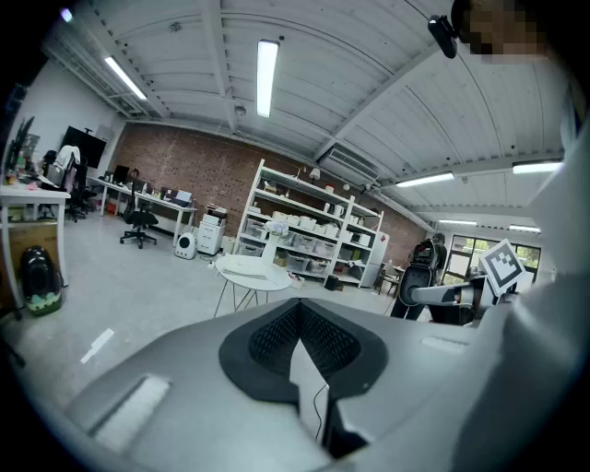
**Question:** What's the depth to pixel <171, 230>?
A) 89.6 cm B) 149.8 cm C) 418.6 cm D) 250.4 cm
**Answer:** D)

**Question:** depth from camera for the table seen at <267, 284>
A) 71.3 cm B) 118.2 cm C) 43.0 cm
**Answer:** A)

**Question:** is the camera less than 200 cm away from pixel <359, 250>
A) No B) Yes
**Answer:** A)

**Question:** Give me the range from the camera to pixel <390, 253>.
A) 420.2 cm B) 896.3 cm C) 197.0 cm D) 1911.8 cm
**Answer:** A)

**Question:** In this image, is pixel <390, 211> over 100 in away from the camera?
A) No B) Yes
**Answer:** B)

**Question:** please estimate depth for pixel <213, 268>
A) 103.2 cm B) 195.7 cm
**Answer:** B)

